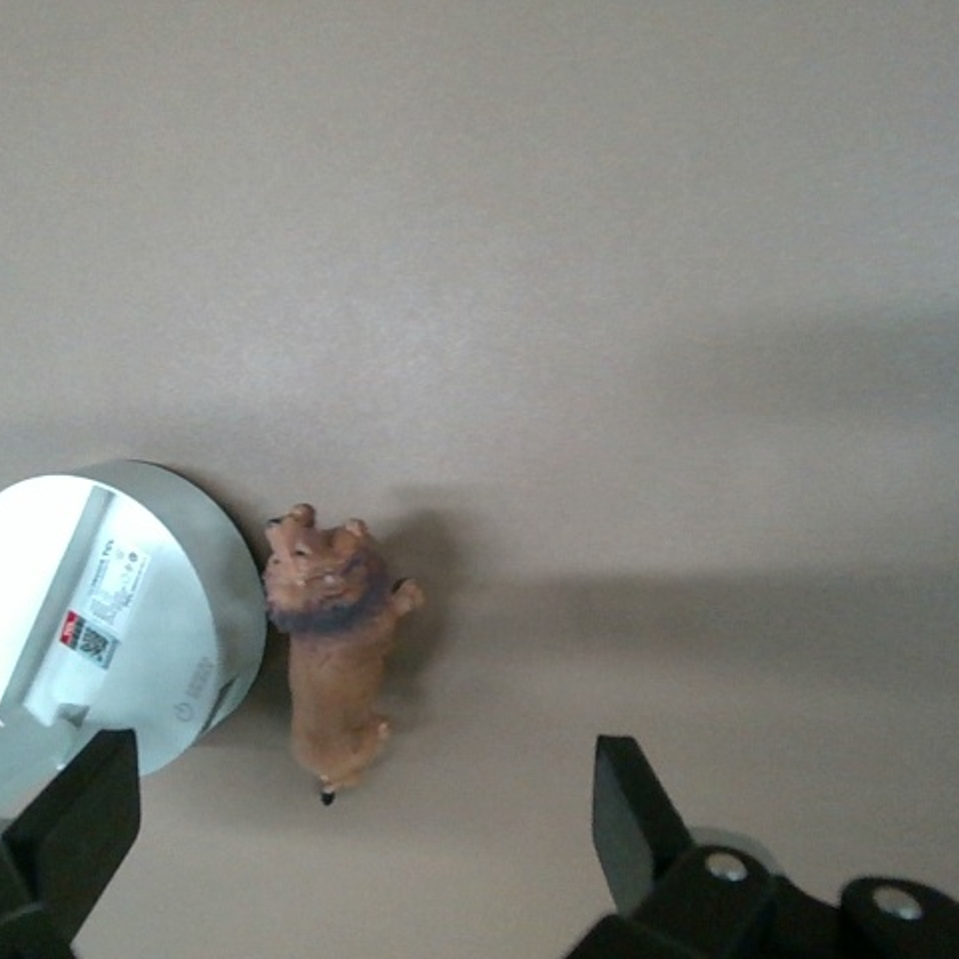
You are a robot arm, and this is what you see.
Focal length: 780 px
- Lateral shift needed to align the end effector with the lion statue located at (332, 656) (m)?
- left by 0.014 metres
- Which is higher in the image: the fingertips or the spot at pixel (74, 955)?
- the fingertips
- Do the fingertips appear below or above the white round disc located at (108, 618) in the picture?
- below
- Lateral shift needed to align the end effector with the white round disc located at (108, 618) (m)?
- left by 0.105 metres
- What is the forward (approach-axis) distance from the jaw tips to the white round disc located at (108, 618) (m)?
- 0.126 metres
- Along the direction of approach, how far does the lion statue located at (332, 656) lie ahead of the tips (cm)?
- 6.5 centimetres
